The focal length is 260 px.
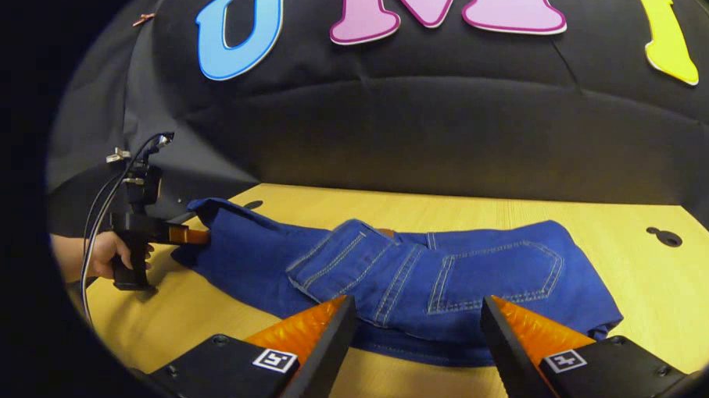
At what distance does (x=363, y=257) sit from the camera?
10.33 inches

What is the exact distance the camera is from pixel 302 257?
268 mm

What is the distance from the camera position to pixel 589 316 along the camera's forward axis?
111 mm

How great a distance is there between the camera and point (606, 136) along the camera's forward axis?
0.735 feet

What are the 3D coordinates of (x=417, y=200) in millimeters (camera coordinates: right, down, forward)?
(121, 5, 469)

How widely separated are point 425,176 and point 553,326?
0.396 meters

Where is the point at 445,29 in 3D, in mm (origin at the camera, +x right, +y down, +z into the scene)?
(111, -275, 260)

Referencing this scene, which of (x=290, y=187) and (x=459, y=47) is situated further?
(x=290, y=187)

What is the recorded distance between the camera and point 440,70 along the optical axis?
0.998 feet

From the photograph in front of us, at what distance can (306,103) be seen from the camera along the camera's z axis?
0.446m

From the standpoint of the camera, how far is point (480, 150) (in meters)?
0.361

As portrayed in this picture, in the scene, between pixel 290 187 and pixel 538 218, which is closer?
pixel 538 218

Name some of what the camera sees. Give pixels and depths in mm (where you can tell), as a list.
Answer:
- table (661, 298)
- jeans (412, 278): 230 mm

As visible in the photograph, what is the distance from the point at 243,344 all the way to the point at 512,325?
125 millimetres

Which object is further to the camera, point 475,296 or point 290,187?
point 290,187

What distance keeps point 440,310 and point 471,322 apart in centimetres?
2.9

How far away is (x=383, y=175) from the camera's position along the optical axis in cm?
49.5

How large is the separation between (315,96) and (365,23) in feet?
0.582
